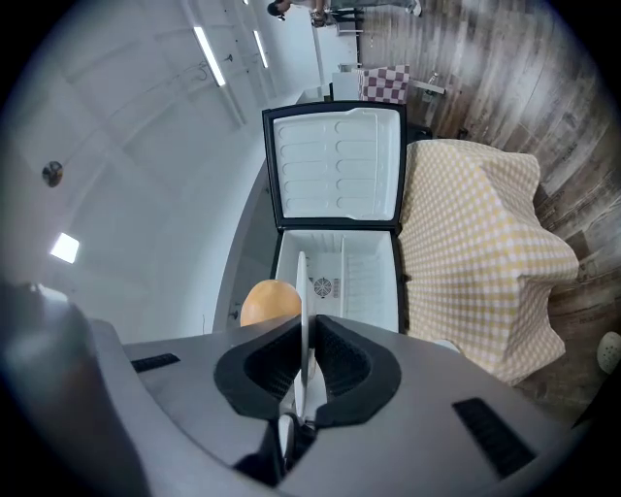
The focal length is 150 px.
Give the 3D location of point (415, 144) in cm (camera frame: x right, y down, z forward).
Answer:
(32.5, -31.5, 34.6)

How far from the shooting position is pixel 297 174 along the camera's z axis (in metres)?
0.463

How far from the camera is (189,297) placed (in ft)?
4.605

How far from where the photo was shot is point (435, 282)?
300 millimetres

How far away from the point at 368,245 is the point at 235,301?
318.5 cm

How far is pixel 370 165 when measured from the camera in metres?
0.407

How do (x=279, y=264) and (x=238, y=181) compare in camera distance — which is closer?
(x=279, y=264)

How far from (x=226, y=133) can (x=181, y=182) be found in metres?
1.751

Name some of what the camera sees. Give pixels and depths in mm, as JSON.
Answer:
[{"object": "open fridge", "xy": [340, 272], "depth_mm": 703}]

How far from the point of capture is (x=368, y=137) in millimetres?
366

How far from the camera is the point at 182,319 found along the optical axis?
1.303m

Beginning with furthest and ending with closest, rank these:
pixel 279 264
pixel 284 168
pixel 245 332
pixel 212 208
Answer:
pixel 212 208 → pixel 279 264 → pixel 284 168 → pixel 245 332

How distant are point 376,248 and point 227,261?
1.485 m

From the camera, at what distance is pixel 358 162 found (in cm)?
41.0

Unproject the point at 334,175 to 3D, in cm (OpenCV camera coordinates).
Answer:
(7.4, -22.6, 44.4)

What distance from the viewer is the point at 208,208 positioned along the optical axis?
192.3 cm

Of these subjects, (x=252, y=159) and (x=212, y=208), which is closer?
(x=212, y=208)

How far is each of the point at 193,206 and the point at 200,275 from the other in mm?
1294
